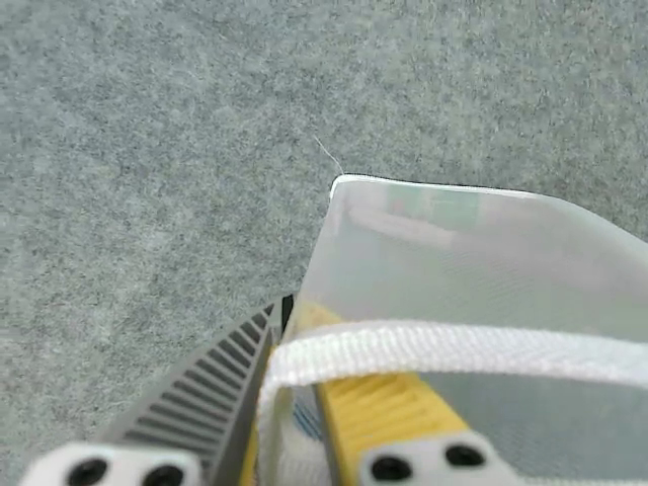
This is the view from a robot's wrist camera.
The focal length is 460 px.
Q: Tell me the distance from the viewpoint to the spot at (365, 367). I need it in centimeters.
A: 7.3 centimeters
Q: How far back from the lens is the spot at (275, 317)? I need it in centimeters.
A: 9.6 centimeters
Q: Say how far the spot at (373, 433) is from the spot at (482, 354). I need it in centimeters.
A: 2.3 centimeters
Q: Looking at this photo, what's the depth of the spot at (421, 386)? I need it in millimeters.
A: 72 millimeters
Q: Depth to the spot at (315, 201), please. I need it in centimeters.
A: 27.4 centimeters
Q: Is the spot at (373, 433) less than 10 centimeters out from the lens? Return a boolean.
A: True
